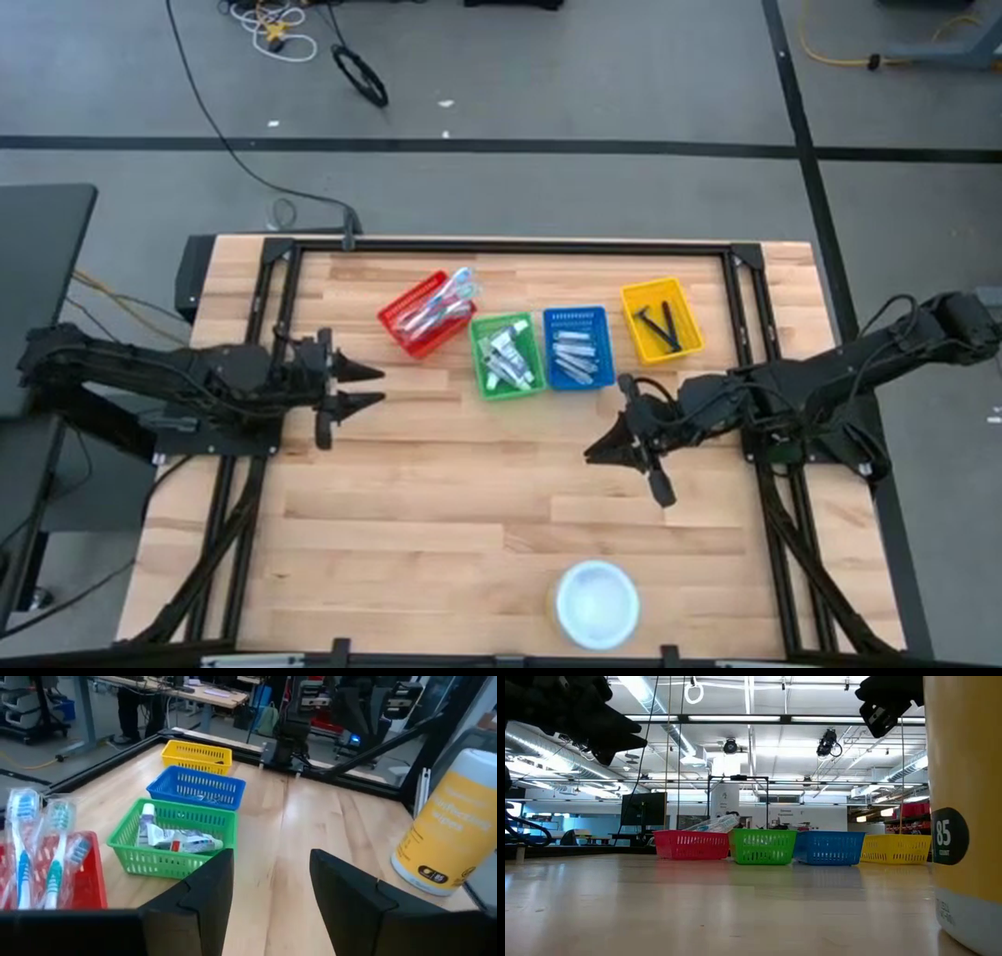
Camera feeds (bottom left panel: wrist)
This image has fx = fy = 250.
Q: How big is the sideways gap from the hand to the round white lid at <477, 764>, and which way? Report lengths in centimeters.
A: Just about 28.6 centimeters right.
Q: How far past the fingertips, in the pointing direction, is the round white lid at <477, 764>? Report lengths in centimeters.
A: About 23.5 centimeters.
